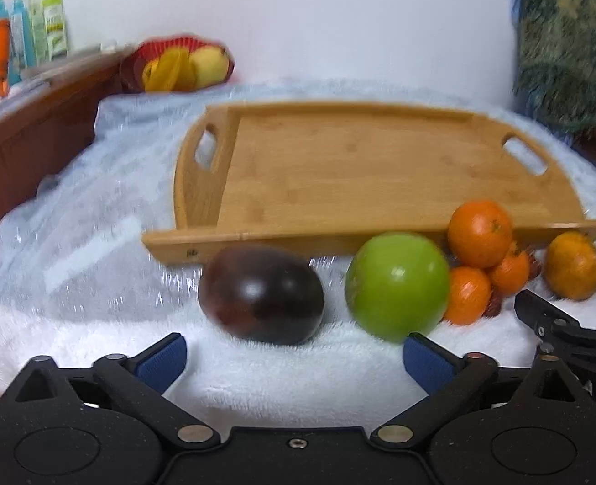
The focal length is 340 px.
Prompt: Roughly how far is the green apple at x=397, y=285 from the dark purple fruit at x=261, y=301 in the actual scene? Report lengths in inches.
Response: 2.6

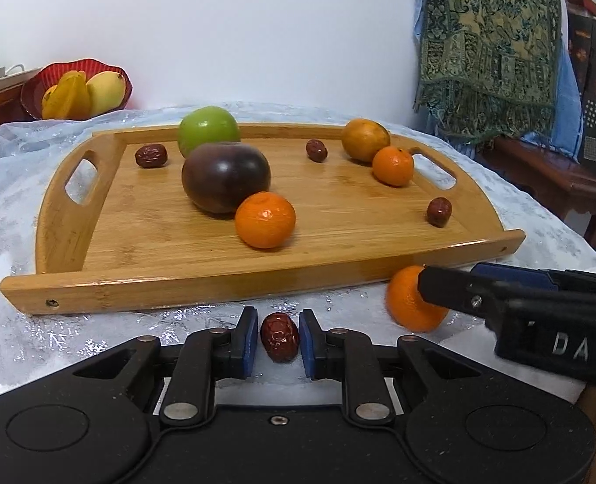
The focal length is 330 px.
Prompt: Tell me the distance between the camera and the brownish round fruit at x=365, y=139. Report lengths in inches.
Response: 12.7

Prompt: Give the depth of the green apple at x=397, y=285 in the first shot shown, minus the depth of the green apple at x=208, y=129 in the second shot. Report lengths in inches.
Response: -4.2

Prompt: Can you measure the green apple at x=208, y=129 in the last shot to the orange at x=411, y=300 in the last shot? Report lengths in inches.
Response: 8.5

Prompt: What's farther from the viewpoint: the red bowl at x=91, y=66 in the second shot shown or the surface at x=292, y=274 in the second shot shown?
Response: red bowl at x=91, y=66 in the second shot shown

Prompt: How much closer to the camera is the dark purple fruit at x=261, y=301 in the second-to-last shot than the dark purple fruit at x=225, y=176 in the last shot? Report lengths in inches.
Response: 2.5

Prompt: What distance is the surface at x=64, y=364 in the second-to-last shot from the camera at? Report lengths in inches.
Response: 5.8

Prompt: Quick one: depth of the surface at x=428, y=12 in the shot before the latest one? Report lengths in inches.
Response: 24.4

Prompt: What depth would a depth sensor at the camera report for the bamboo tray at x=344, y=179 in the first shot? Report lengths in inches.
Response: 11.3

